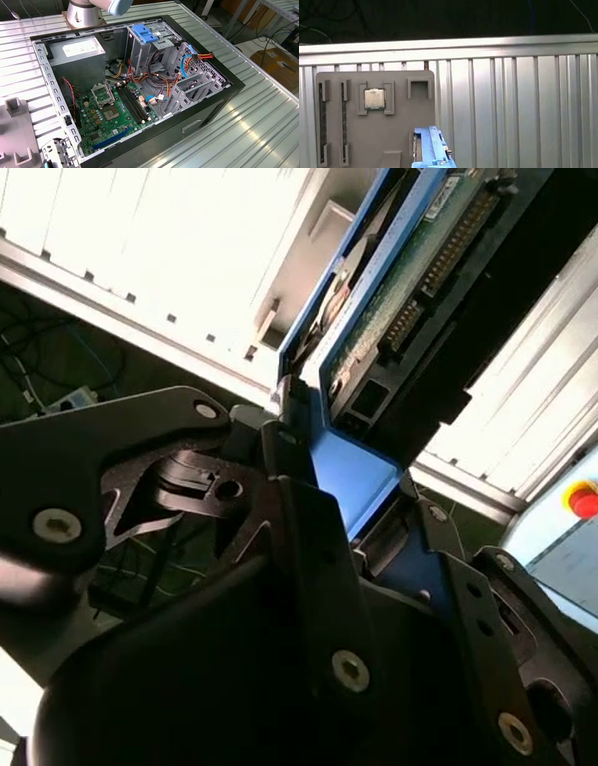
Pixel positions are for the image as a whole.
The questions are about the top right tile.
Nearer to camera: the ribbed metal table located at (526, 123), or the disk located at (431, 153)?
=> disk
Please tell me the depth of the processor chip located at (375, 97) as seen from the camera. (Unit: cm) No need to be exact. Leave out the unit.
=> 45
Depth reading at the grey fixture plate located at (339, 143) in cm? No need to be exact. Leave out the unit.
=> 46
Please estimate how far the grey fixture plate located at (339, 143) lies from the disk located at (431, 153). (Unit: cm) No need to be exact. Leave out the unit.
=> 33
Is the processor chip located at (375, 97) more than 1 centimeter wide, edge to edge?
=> yes
